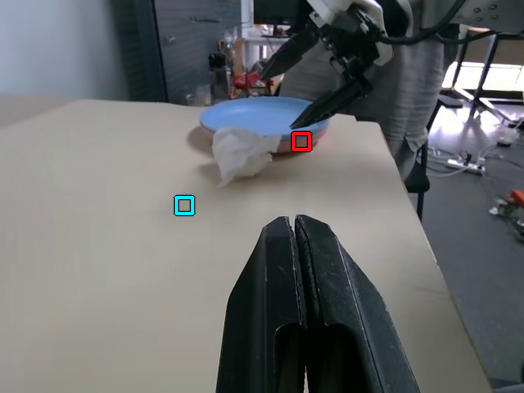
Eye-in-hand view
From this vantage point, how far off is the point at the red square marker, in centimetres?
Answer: 42.1cm
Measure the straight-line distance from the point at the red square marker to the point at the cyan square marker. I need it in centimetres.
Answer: 18.3cm
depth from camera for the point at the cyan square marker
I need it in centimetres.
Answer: 32.0cm
